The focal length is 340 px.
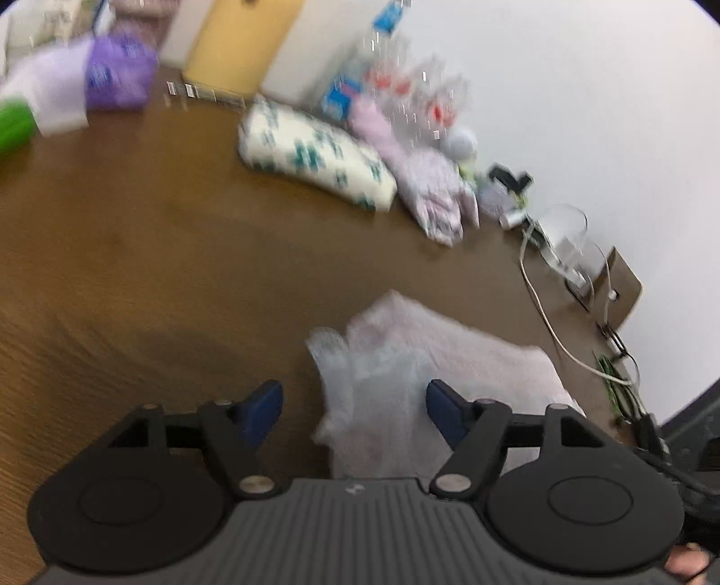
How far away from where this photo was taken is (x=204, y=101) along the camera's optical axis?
1.231 feet

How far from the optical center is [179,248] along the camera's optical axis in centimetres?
19.6

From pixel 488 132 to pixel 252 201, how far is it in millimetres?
616

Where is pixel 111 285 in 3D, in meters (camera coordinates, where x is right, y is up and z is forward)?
(-0.136, 0.011, 0.152)

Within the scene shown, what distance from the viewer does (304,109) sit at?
0.566 meters

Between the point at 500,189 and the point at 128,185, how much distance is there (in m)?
0.735

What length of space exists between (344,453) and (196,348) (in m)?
0.091

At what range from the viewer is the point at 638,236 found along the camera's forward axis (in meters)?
0.867

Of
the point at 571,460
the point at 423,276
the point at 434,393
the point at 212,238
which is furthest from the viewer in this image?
the point at 423,276

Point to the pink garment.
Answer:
(441, 356)

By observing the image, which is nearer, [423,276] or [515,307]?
[423,276]

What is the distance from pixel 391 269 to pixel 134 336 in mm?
228

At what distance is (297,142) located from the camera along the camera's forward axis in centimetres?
30.2

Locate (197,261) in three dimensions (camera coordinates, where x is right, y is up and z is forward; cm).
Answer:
(-10.2, 2.9, 19.8)

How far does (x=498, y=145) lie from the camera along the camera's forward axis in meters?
0.675

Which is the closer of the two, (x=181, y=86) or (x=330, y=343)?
(x=330, y=343)

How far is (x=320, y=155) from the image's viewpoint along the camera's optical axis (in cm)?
31.3

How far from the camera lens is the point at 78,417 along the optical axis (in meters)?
0.103
